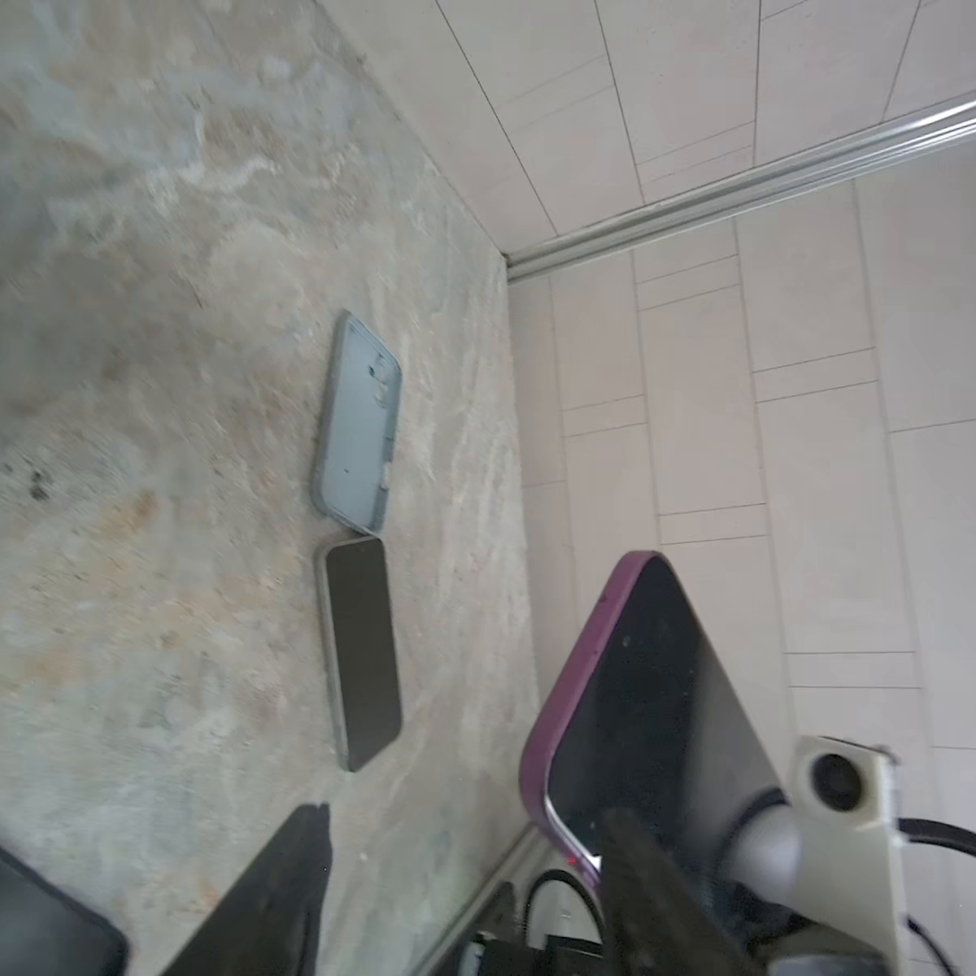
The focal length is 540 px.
1. State the lateral offset of the blue-grey case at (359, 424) with respect to the gripper tips.
7.5 centimeters to the left
2. Should you shift left or right to be lined up with the grey-edged phone?
Left
3. How far forward, along the gripper's axis, is the blue-grey case from the tips of the jaws?
~33.4 centimeters
